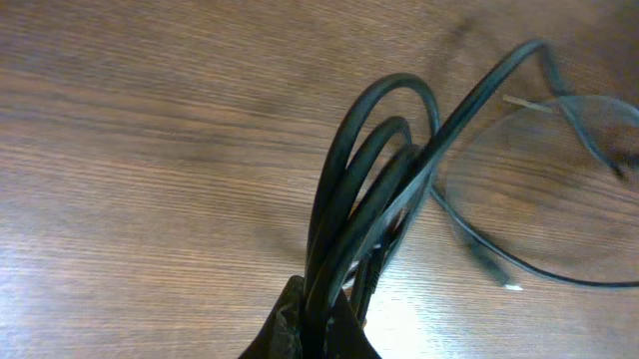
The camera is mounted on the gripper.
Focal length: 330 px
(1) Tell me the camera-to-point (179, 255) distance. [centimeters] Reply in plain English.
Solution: About 18.5 cm from the camera.
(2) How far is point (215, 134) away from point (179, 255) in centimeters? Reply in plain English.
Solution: Approximately 7.3 cm.
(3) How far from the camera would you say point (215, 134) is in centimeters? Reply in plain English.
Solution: Its depth is about 17.8 cm.
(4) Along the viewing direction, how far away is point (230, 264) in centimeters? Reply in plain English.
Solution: The camera is 19.5 cm from point (230, 264).
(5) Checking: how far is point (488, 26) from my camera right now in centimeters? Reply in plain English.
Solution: It's roughly 21.2 cm from the lens.
